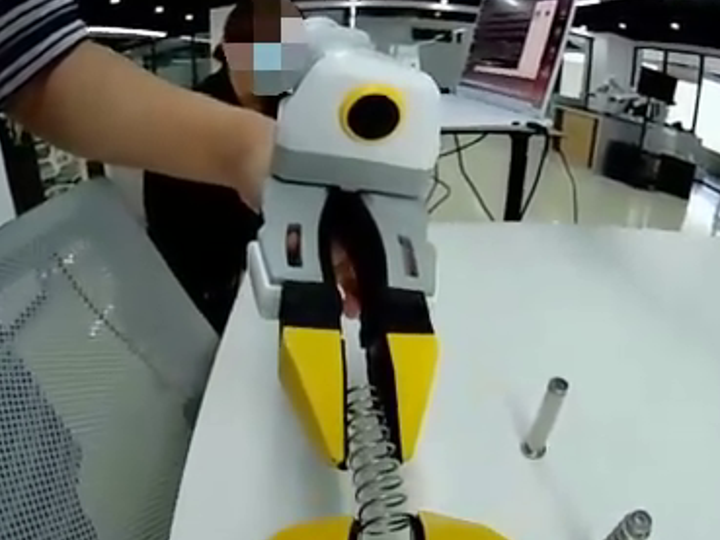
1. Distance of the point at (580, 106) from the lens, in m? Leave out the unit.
4.600
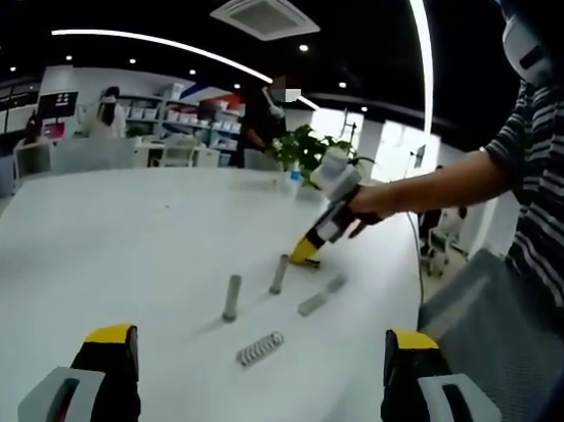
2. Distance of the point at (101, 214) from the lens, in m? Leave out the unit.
0.361
